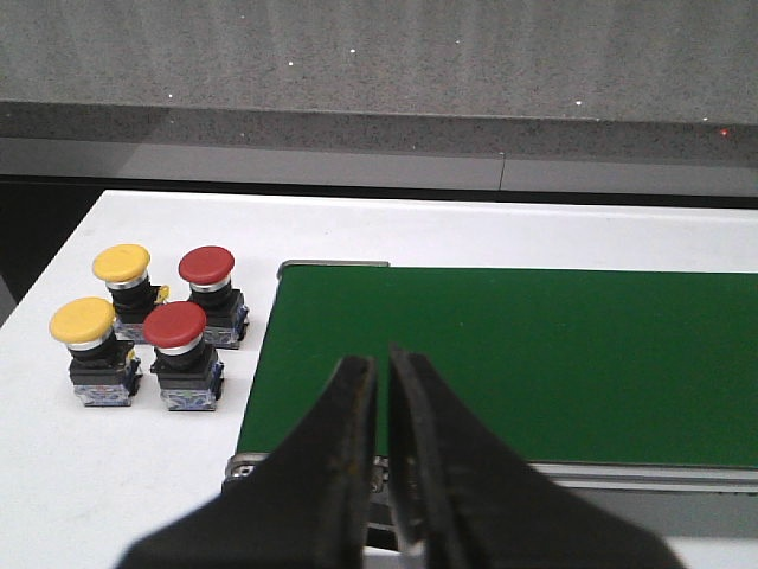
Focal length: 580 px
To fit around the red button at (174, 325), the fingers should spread 0.04 meters.
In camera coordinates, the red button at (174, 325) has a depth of 0.36 meters.
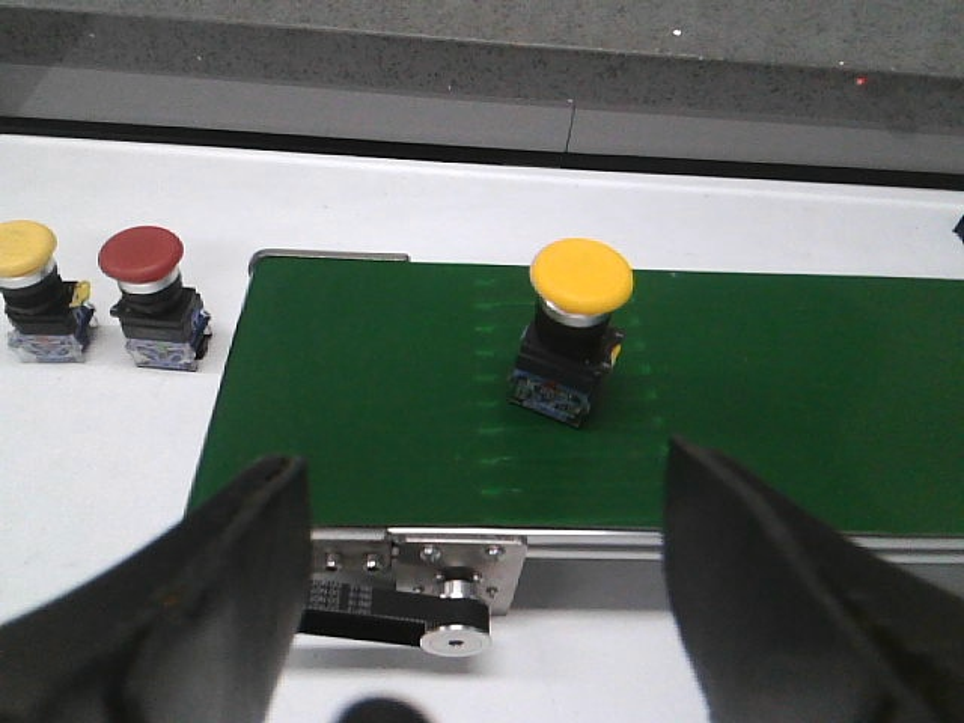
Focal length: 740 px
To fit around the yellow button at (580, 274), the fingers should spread 0.04 meters.
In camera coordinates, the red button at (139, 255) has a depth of 0.36 meters.
